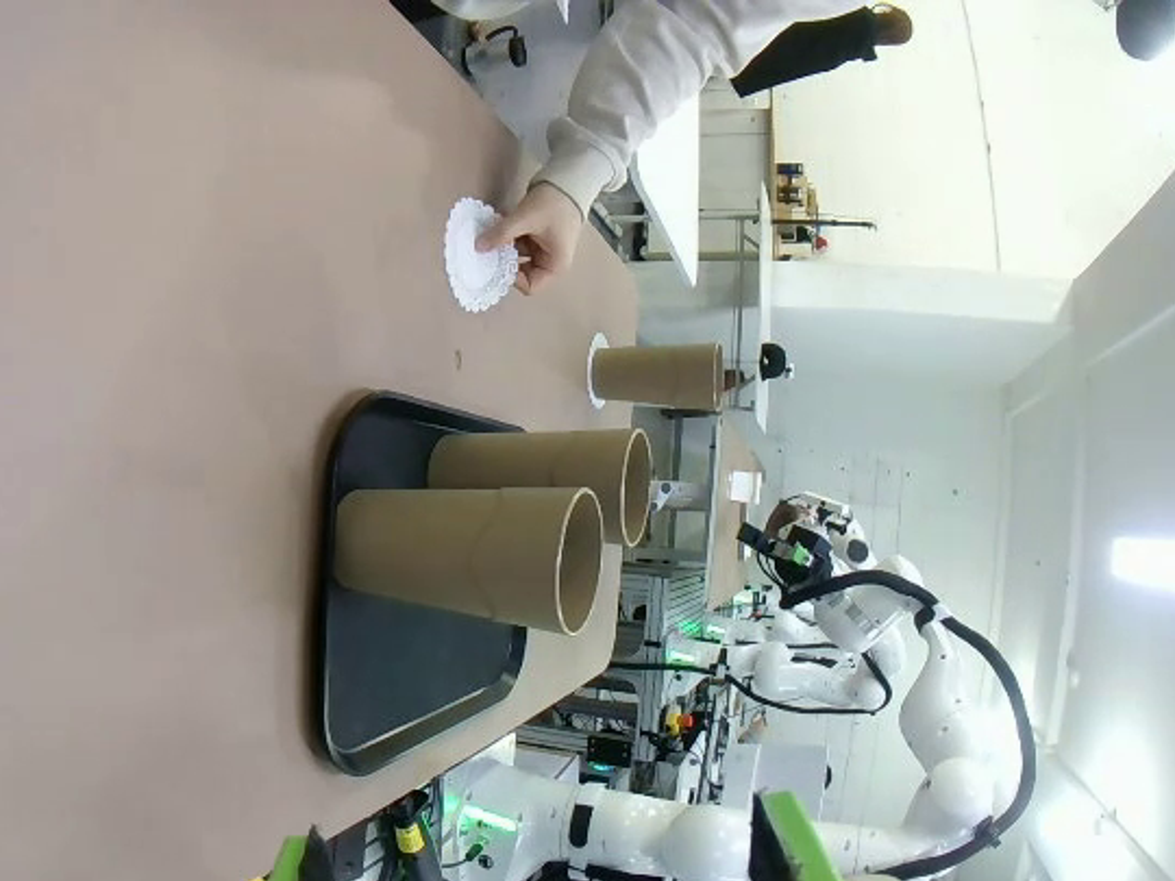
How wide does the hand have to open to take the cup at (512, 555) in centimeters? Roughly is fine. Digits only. 7
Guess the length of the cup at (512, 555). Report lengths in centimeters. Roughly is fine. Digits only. 17
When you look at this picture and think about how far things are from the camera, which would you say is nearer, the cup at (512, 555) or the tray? cup
